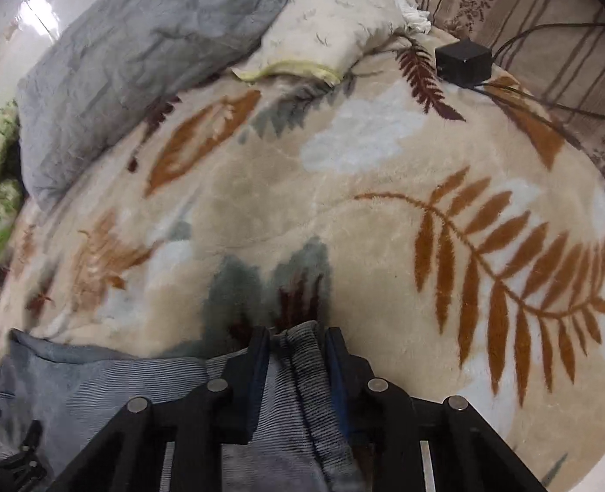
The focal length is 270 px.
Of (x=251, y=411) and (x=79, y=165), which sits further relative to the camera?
(x=79, y=165)

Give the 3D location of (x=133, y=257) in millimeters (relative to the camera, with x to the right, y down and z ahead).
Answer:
(-147, 8, 200)

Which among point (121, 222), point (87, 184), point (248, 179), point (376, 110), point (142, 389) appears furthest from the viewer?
point (87, 184)

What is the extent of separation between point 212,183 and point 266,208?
0.041 meters

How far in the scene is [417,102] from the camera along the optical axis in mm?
200

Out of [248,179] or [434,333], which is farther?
[248,179]

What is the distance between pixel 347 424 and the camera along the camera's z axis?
6.5 centimetres

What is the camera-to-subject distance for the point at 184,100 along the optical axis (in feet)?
1.086

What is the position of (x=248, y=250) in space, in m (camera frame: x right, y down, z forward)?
(-0.034, 0.002, 0.164)

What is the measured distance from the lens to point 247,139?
0.624 feet

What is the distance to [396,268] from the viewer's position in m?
0.139

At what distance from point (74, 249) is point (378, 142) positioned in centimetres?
36.7

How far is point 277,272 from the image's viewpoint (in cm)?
15.9

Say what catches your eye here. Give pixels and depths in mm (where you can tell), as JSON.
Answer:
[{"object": "striped pillow", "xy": [528, 9]}, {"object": "small black box", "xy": [463, 63], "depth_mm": 183}, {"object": "jeans", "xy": [302, 349], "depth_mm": 120}]

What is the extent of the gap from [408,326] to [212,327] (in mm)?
106

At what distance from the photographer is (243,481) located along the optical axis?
0.087m

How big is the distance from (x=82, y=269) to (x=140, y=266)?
0.121m

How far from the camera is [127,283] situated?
0.183 metres
